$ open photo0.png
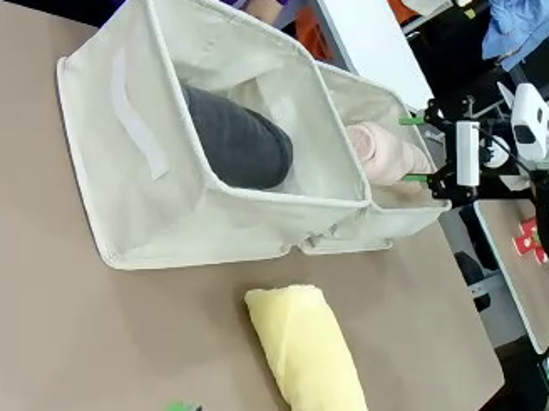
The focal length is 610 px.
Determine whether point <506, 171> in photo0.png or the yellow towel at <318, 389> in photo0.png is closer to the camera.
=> the yellow towel at <318, 389> in photo0.png
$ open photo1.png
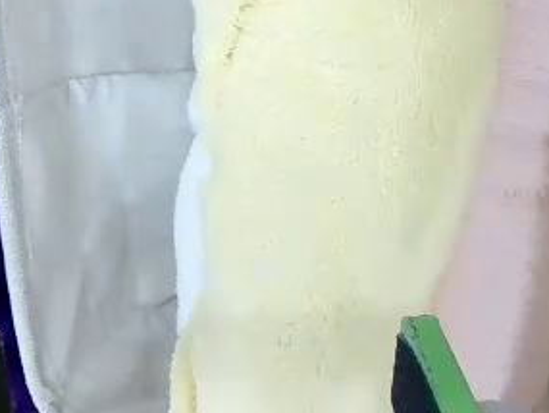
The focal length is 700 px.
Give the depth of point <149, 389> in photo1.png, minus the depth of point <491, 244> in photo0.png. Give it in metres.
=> -1.615 m
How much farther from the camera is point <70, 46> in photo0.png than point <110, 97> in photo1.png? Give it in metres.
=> 0.302 m
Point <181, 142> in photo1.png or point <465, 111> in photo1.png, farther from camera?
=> point <181, 142> in photo1.png
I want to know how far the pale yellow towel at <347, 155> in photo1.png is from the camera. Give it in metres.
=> 0.162 m
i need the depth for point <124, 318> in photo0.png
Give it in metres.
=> 0.491 m
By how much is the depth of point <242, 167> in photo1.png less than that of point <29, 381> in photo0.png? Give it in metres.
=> 0.227 m
